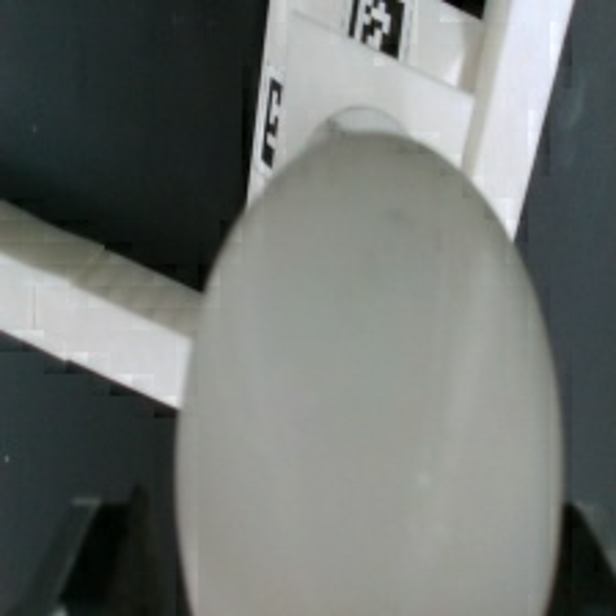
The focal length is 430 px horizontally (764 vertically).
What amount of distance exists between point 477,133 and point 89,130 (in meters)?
0.170

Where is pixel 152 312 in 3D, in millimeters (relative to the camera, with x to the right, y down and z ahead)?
(-70, 2, 191)

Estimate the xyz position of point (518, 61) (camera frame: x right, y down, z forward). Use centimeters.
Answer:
(7.4, -4.9, 15.8)

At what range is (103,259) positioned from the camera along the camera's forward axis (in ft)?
0.671

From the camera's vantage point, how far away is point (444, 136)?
0.130m

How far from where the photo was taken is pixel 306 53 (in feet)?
0.424

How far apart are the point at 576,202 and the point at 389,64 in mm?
119

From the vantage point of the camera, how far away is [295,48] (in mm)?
129

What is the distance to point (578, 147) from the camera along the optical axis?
0.192 m

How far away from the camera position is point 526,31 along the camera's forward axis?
6.12 inches

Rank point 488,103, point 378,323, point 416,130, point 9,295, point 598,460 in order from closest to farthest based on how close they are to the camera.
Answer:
1. point 378,323
2. point 416,130
3. point 488,103
4. point 9,295
5. point 598,460

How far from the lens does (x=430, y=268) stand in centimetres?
7.1

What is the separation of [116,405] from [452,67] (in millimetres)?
188

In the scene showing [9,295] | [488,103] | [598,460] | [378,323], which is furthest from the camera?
[598,460]

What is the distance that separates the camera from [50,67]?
0.197 m

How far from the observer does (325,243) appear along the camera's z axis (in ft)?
0.234

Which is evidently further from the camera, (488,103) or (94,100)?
(94,100)

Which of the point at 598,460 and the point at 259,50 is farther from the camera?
the point at 598,460

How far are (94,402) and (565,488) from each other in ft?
0.809

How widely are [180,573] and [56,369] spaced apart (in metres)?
0.091

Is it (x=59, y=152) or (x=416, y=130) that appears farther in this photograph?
(x=59, y=152)

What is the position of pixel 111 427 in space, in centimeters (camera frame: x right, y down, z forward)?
(-10.7, 3.7, 23.2)

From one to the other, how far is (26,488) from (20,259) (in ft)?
0.317
